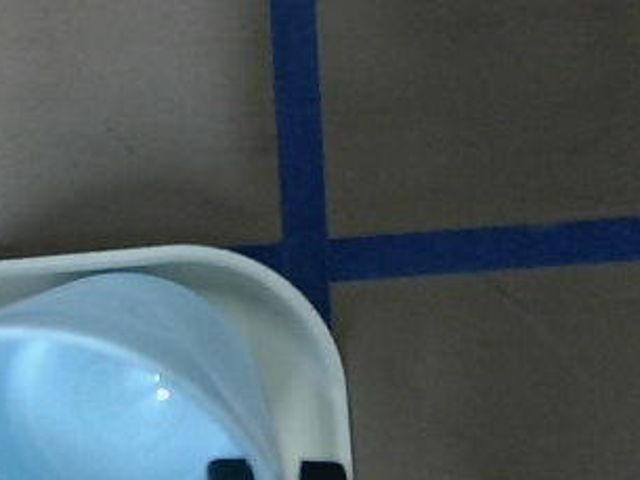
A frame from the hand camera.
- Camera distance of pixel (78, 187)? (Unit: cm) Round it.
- approximately 21 cm
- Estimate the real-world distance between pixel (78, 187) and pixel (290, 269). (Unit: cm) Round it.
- approximately 5 cm
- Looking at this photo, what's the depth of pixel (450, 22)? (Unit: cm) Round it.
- approximately 21 cm
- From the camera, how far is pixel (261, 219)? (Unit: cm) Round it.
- approximately 21 cm
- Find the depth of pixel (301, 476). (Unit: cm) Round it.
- approximately 16 cm
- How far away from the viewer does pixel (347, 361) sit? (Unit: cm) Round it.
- approximately 22 cm
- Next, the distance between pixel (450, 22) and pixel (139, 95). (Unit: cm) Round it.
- approximately 7 cm
